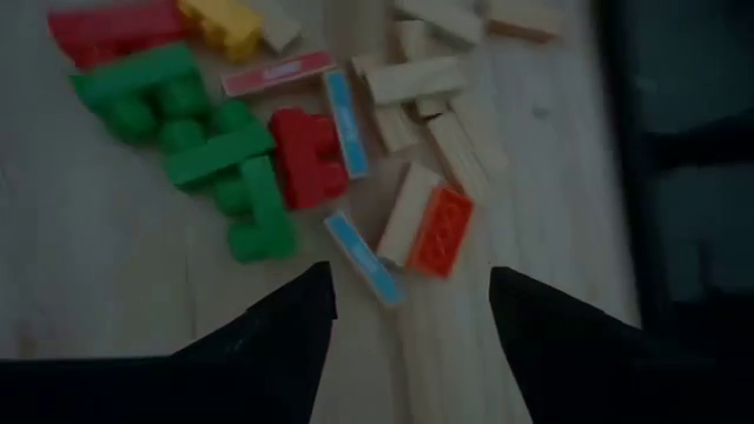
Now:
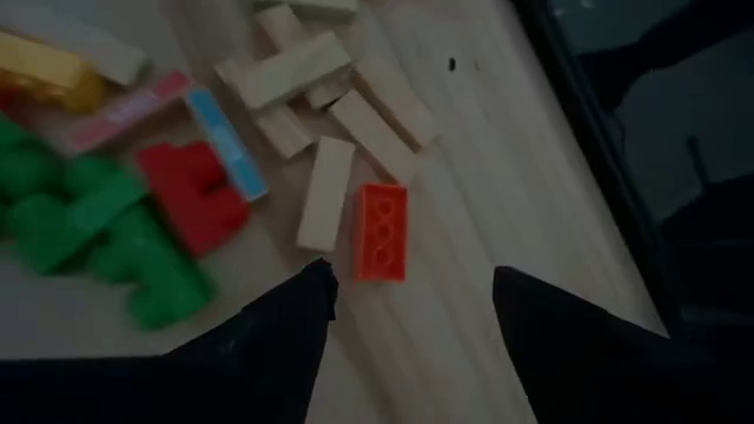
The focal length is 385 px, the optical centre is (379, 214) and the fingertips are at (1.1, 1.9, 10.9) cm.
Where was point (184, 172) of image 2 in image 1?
[309, 138]
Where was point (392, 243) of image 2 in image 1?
[447, 246]
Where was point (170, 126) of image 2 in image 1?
[299, 95]
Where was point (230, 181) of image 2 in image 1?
[341, 157]
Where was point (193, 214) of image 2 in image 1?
[308, 176]
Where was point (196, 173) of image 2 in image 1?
[318, 142]
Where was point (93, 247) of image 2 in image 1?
[214, 178]
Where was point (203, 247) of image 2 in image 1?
[303, 206]
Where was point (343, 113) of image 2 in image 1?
[439, 128]
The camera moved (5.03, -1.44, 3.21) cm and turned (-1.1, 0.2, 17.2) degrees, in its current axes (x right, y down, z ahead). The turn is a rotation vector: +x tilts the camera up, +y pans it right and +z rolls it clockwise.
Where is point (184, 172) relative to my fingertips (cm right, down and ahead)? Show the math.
Match in image 1: (309, 138)
Lens distortion: small
Corrected for the turn = (309, 138) rotated by (1.1, -0.2, -17.2) degrees = (287, 155)
Parallax in x = 287 − 184 = 103 px
Pixels from centre = 287 − 379 = -92 px
Depth = (focal length × move right − pixels from centre × move ahead) ÷ parallax = (385 × 5.03 − (-92) × 3.21) ÷ 103 = (1936.55 − (-295.32)) ÷ 103 = 2231.87 ÷ 103 = 21.7 cm
Right of the camera = (x − centre x) × depth ÷ focal length = (184 − 379) × 21.7 ÷ 385 = -11.0 cm
Down from the camera = (y − centre y) × depth ÷ focal length = (172 − 214) × 21.7 ÷ 385 = -2.4 cm
From the fingertips = (right, down, depth) − fingertips = (-11.0, -2.4, 21.7) − (1.1, 1.9, 10.9) = (-12.1, -4.3, 10.8) cm
If I closed now, would that point be between the fingertips? no
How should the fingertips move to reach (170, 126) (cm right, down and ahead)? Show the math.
Match in image 1: (299, 95)
Lens distortion: small
Corrected for the turn = (299, 95) rotated by (1.1, -0.2, -17.2) degrees = (264, 116)
Parallax in x = 264 − 170 = 94 px
Pixels from centre = 264 − 379 = -115 px
Depth = (focal length × move right − pixels from centre × move ahead) ÷ parallax = (385 × 5.03 − (-115) × 3.21) ÷ 94 = (1936.55 − (-369.15)) ÷ 94 = 2305.7 ÷ 94 = 24.5 cm
Right of the camera ≈ -13.4 cm
Down from the camera ≈ -5.7 cm
From the fingertips = (right, down, depth) − fingertips = (-13.4, -5.7, 24.5) − (1.1, 1.9, 10.9) = (-14.5, -7.6, 13.6) cm
If I closed now, would that point be between the fingertips? no
